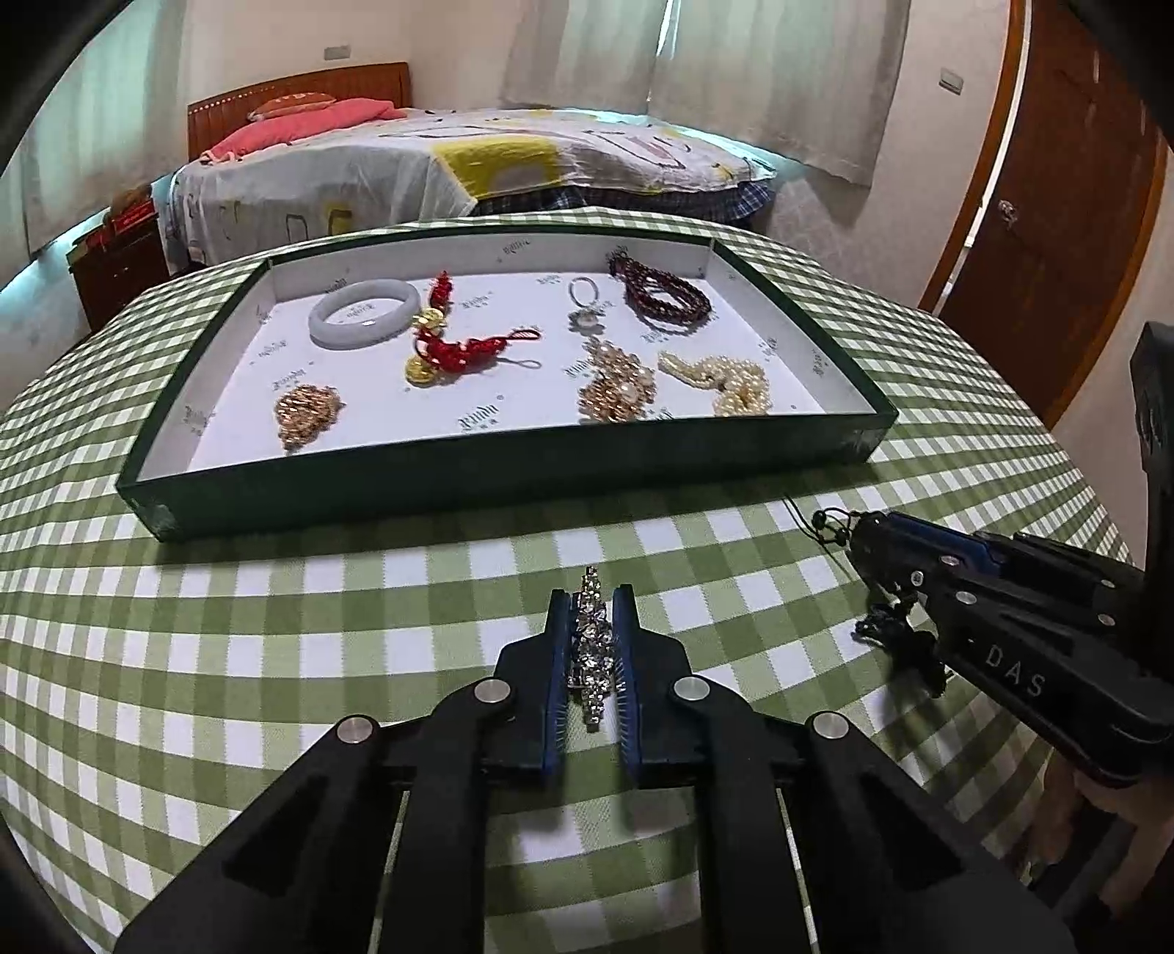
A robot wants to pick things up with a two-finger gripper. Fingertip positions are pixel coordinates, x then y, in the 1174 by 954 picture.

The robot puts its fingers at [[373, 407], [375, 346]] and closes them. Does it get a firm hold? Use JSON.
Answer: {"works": false, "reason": "misses"}

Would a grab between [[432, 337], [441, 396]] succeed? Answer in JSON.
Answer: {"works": true}

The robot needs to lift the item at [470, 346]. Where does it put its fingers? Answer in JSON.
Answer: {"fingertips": [[390, 392], [511, 322]]}

